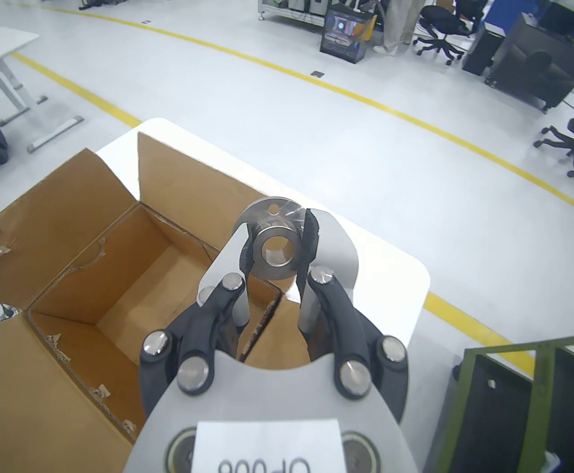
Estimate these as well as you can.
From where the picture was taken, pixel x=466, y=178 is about 147.4 centimetres away.
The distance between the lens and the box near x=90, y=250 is 33.3 centimetres.
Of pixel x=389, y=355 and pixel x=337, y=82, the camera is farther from pixel x=337, y=82.
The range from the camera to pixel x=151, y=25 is 269.3 centimetres.
